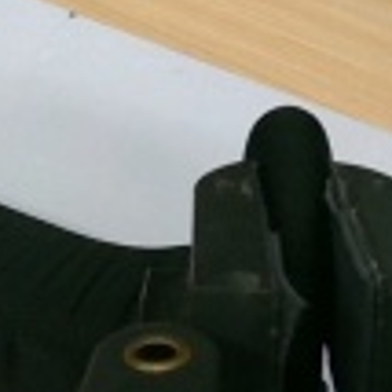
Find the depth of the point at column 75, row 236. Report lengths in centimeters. 22
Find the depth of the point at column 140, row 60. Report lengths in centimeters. 26
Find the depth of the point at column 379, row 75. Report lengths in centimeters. 29
